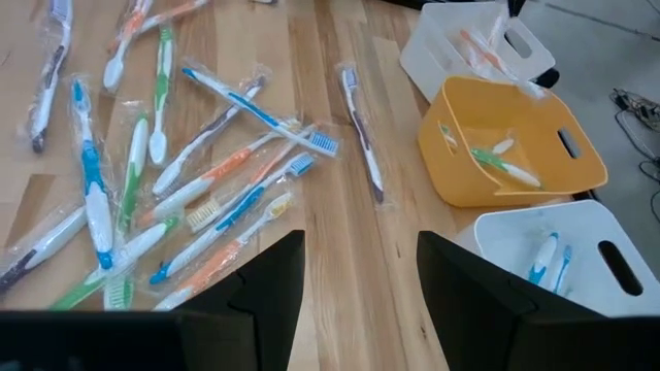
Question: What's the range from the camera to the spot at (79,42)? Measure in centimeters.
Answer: approx. 33.0 cm

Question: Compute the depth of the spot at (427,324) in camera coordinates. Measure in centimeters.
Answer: approx. 30.9 cm

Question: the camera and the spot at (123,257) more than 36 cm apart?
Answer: no

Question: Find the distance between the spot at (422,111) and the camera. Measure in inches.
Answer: approx. 18.0 in

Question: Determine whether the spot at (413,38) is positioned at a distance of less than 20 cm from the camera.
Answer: no

